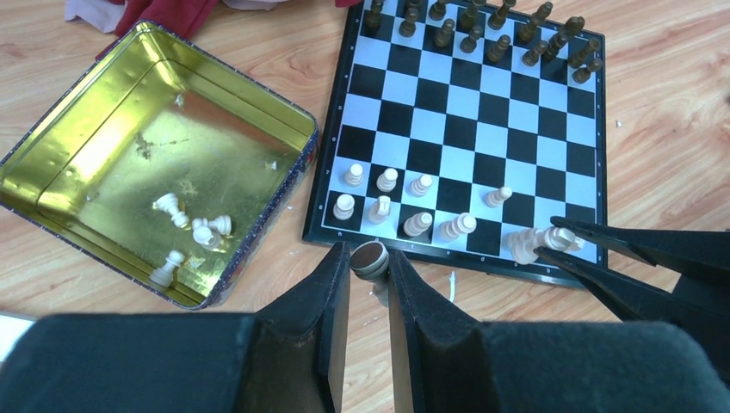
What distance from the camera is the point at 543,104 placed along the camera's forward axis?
0.375 m

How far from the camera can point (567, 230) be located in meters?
0.217

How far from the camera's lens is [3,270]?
0.284m

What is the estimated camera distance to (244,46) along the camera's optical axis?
1.174 feet

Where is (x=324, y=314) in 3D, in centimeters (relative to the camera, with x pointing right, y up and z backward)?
(-1.0, -2.2, -8.0)

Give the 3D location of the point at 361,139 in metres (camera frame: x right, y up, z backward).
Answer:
(-0.009, 0.064, -0.336)

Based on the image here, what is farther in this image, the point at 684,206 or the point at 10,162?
the point at 684,206

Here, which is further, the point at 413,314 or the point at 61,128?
the point at 61,128

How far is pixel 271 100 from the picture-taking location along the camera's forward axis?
0.300 metres

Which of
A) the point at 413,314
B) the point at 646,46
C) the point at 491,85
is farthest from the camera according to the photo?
the point at 646,46

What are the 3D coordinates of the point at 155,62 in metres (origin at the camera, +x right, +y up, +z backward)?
(-0.191, 0.131, -0.324)

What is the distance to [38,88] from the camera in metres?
0.319

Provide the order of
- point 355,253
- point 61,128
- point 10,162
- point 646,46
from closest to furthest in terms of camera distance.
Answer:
point 355,253, point 10,162, point 61,128, point 646,46

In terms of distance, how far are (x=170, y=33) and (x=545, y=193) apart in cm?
35.1

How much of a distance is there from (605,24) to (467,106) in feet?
0.761

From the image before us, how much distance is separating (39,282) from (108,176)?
0.095m

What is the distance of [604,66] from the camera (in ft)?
1.318

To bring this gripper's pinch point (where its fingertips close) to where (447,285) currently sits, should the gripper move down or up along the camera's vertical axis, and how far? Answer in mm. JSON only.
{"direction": "down", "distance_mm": 49}

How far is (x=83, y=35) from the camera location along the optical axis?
335mm

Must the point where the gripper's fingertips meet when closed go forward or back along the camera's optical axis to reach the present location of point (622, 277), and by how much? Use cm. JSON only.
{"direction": "forward", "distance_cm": 3.9}

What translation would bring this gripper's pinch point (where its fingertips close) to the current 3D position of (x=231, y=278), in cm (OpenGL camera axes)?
(-10.3, -3.2, -12.5)

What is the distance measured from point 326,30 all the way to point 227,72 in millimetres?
128

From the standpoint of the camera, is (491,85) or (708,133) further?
(708,133)

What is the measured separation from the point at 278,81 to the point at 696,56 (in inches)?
19.51

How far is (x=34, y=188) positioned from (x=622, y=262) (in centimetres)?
51.9

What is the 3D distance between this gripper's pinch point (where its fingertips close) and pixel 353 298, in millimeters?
180

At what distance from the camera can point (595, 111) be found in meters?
0.384
